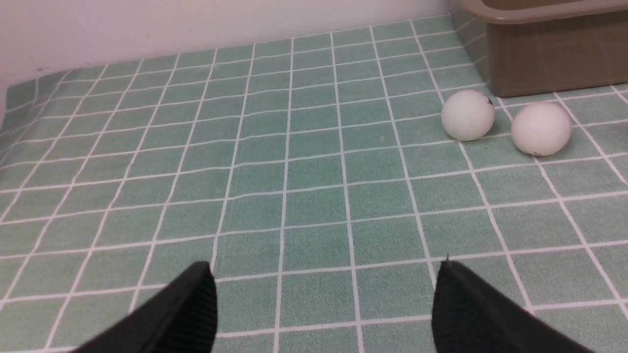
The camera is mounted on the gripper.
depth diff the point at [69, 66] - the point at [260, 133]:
16.6 centimetres
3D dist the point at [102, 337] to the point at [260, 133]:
34.5 centimetres
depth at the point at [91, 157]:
42.0 centimetres
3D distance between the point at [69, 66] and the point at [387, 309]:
53.2 centimetres
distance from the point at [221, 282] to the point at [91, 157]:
21.4 centimetres
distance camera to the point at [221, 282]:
29.5 centimetres
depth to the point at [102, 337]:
7.7 centimetres
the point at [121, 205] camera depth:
36.5 centimetres
